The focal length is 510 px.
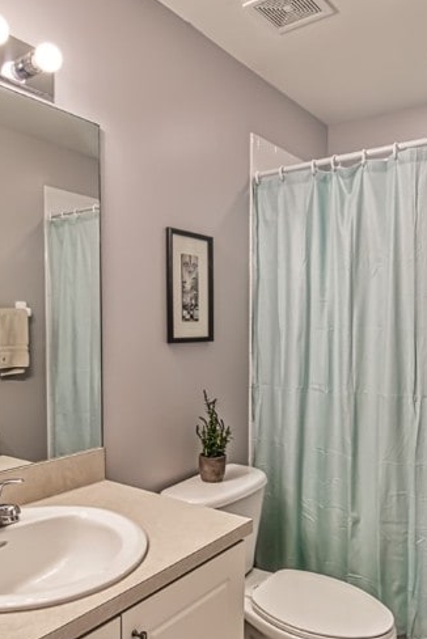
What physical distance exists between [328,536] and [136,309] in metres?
1.25

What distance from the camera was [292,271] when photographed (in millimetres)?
2277

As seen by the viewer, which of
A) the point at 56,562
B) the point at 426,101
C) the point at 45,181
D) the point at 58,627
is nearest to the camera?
the point at 58,627

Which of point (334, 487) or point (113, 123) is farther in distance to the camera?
point (334, 487)

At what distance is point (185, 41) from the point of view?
2.02 meters

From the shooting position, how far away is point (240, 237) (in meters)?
2.33

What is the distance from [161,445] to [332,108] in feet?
6.56

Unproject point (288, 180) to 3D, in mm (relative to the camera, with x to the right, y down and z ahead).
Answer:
(327, -600, 2307)

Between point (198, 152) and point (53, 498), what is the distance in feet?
4.56

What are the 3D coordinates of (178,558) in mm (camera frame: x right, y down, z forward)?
(-74, 508, 1049)

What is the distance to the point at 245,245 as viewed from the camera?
2.36 meters

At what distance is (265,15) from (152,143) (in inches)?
25.1

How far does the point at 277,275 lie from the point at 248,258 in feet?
0.51

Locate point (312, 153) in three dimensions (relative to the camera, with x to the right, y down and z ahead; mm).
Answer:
(533, -885, 2874)

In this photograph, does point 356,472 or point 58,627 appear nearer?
point 58,627

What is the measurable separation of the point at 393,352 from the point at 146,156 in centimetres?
117

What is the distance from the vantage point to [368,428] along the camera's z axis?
203 cm

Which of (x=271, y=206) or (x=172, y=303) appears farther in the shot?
(x=271, y=206)

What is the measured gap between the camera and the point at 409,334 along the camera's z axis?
196cm

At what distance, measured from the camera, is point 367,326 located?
6.74ft

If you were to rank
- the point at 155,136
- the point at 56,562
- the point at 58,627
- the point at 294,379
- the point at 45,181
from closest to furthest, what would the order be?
1. the point at 58,627
2. the point at 56,562
3. the point at 45,181
4. the point at 155,136
5. the point at 294,379

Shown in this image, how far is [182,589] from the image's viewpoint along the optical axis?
105 cm

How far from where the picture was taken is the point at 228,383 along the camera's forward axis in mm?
2234
